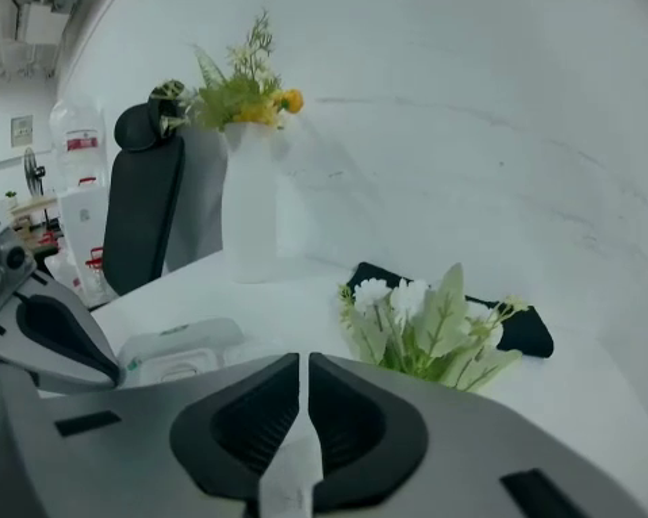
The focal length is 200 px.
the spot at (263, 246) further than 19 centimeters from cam yes
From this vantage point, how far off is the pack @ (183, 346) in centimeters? around 14.5 centimeters
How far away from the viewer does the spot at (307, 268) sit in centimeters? around 39.3 centimeters
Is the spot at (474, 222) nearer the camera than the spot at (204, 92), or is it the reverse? the spot at (204, 92)
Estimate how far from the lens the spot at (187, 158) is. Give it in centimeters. around 46.1 centimeters
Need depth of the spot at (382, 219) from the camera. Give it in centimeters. around 35.2 centimeters
